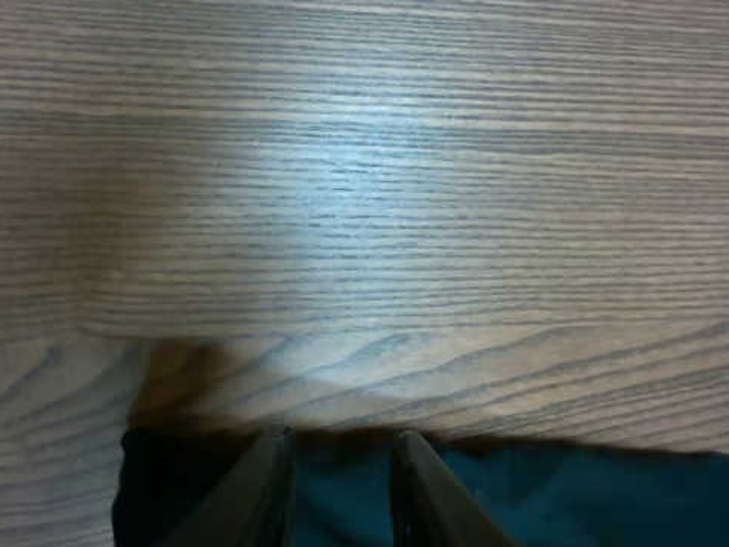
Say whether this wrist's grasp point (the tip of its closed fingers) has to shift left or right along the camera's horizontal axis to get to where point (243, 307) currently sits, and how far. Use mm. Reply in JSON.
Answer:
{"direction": "left", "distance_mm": 47}

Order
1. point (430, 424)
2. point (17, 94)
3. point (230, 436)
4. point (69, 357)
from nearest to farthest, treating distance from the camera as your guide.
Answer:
point (17, 94) < point (69, 357) < point (230, 436) < point (430, 424)

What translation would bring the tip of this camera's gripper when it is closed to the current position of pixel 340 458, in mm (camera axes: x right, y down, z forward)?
(-7, 53, 136)

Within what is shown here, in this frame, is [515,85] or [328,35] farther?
[515,85]

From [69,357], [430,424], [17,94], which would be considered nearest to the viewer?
[17,94]

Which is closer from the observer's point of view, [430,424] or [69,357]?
[69,357]

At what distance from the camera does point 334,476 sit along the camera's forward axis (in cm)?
22.9

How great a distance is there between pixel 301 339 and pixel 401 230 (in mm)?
65

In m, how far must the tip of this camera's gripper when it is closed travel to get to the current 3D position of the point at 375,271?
0.127

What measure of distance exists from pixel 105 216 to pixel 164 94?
52 mm

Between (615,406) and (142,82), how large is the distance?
0.269 m

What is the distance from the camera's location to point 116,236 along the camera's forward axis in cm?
19.1

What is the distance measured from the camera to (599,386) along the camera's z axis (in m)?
0.256

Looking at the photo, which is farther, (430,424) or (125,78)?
(430,424)

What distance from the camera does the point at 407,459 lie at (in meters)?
0.079

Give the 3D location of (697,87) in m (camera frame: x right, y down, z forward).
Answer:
(0.155, -0.087, 0.234)

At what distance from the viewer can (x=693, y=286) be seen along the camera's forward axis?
0.256m

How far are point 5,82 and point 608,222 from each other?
0.258m

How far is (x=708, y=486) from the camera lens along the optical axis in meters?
0.282

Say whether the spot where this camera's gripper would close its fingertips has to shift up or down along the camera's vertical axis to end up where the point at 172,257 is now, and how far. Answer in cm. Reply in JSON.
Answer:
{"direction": "up", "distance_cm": 4.0}

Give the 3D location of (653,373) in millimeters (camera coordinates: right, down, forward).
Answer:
(151, 52, 262)

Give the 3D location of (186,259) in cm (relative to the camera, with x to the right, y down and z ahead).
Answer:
(-7.3, -0.6, 19.8)

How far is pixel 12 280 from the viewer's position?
0.607 feet

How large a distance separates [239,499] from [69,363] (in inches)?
6.62

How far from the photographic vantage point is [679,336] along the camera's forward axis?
26.1 centimetres

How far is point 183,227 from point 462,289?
0.125 m

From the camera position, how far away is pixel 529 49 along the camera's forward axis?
0.213 m
